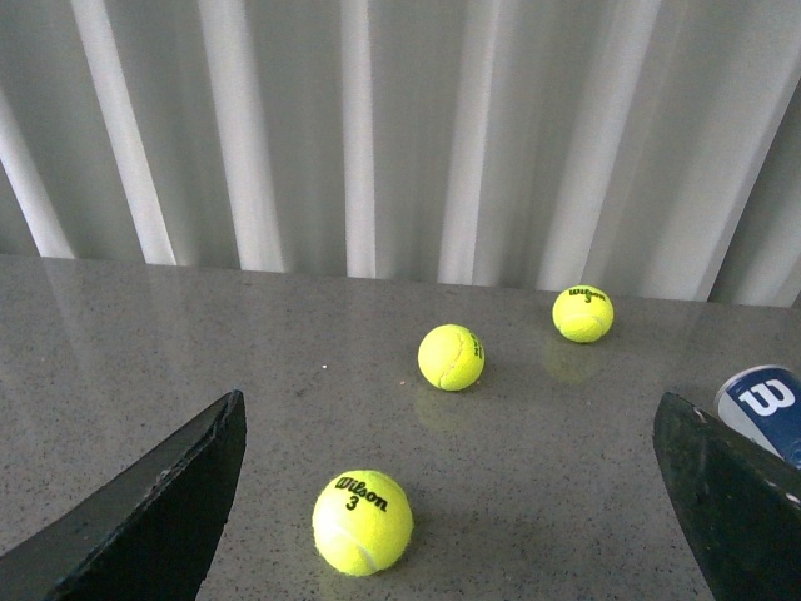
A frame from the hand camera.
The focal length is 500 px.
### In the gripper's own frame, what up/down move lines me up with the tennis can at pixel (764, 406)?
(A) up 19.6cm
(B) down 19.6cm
(B)

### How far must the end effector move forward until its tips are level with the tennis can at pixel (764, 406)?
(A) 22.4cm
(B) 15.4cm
(A)

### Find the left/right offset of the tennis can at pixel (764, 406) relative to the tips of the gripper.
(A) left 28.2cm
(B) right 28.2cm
(B)

